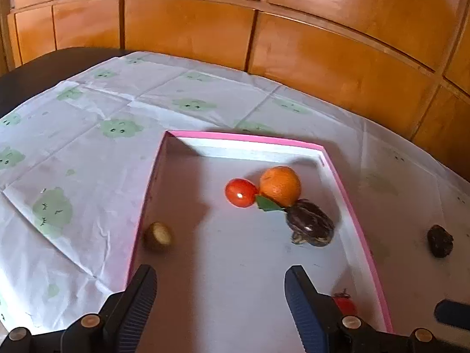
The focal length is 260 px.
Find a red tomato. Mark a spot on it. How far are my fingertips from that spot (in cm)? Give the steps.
Where the fingertips would meet: pixel (219, 267), depth ≈ 13.1 cm
Red tomato: pixel (239, 192), depth ≈ 23.6 cm
Ahead = object depth − fingertip depth = 23.6 − 13.1 = 10.5 cm
Right of the fingertips ≈ 1.8 cm
Down from the fingertips ≈ -4.1 cm
Distance = √(ahead² + right² + down²) = √(10.5² + 1.8² + (-4.1)²) = 11.4 cm
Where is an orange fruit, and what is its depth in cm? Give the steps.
Location: (279, 184)
Opposite edges: (263, 174), (300, 195)
Size in the image = √((300 − 263)² + (195 − 174)²) = 43 px
Actual size ≈ 4.0 cm
Depth = focal length × actual size / size in the image = 260 × 4.0 / 43 = 24.2 cm
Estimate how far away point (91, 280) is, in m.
0.181
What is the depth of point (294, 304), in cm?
9.9
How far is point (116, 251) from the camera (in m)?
0.203
